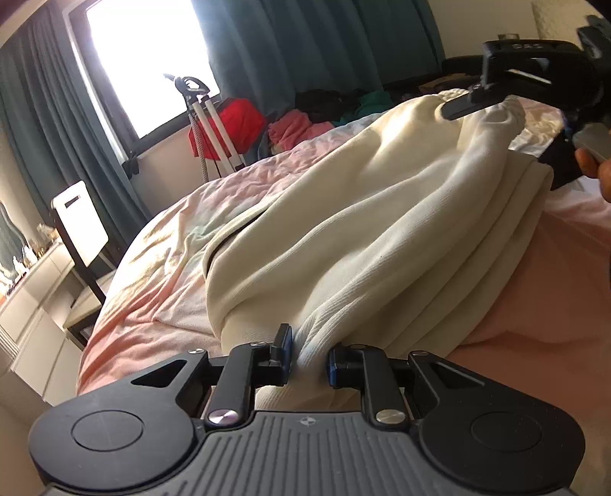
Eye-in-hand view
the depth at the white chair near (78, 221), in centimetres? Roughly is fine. approx. 100 centimetres
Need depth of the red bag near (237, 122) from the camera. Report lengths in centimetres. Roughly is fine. approx. 125 centimetres
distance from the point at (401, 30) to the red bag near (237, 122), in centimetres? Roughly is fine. approx. 134 centimetres
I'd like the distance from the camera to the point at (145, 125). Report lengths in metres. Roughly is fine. approx. 1.49 metres
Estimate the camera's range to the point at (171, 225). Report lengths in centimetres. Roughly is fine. approx. 55 centimetres
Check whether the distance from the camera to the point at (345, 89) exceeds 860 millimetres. yes
